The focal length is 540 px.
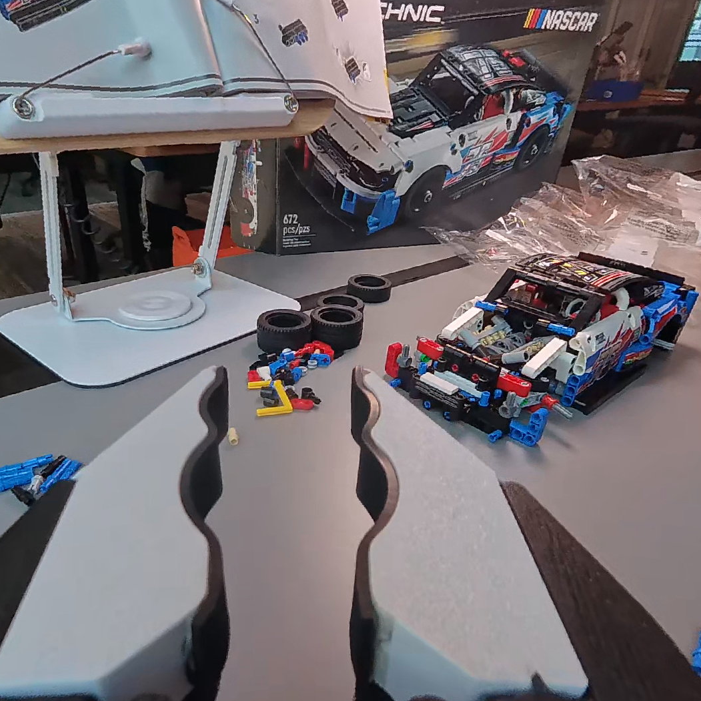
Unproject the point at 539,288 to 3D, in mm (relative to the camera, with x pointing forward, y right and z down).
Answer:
(462, 146, -45)

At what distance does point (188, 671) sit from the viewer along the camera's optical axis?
0.210 ft

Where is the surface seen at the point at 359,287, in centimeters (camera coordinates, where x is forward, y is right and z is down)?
(52.7, 0.3, -5.5)

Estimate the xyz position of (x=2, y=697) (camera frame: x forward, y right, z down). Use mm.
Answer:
(52, -40, 40)

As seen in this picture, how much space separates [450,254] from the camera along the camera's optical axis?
701mm

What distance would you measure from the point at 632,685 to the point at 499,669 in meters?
0.015

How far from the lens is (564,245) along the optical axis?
58.3 centimetres

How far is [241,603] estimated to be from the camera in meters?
0.211

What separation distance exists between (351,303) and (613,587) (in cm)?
43.3

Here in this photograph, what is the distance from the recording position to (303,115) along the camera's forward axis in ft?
1.504

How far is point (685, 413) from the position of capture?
39.1cm

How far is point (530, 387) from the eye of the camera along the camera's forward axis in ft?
1.146

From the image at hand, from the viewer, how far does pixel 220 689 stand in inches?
6.93

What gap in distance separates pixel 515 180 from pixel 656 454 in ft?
1.587

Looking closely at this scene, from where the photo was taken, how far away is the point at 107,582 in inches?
2.67
